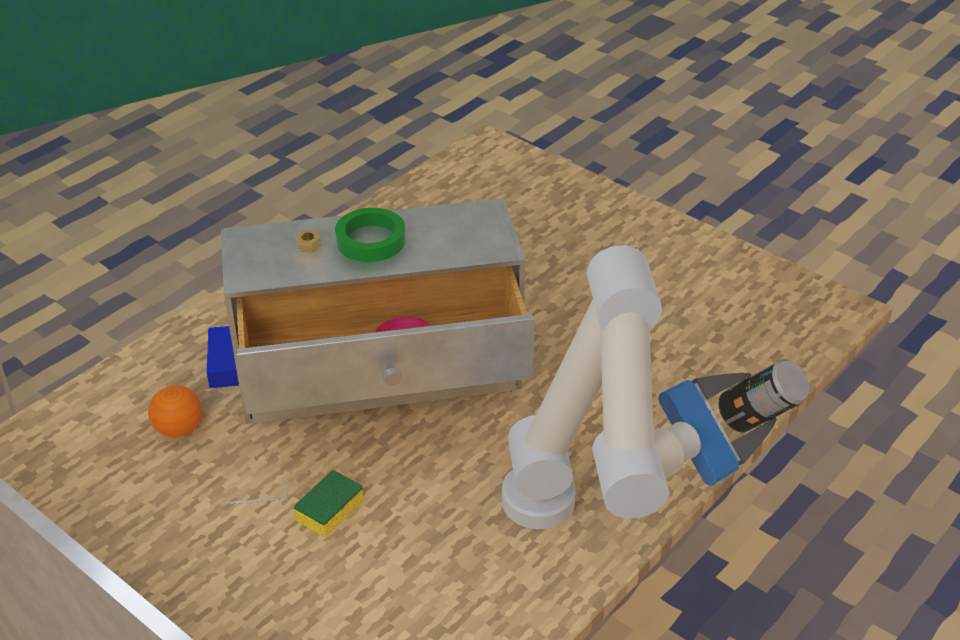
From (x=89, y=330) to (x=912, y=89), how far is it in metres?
2.740

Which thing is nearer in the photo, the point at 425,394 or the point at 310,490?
the point at 310,490

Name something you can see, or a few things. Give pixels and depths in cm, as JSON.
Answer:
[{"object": "can", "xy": [764, 396], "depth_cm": 175.5}, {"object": "nut", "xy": [308, 241], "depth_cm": 191.9}]

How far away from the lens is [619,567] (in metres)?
1.802

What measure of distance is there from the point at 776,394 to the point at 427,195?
3.192 feet

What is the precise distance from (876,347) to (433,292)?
1.715m

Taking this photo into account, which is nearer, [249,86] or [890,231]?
[890,231]

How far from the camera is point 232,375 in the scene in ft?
6.799

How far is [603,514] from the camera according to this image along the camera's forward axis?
1.876m

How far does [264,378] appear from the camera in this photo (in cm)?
180.4

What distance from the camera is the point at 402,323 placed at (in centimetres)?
197.3

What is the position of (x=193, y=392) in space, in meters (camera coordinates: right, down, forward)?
(-0.442, 0.112, 1.990)

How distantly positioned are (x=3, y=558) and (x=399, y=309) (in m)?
0.679

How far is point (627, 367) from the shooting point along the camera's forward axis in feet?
5.266

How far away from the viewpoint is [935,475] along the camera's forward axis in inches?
116.31

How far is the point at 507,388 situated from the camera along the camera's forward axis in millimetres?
2058

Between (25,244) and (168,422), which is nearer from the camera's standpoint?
(168,422)

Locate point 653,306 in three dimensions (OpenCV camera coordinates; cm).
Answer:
(21.7, -1.7, 161.2)
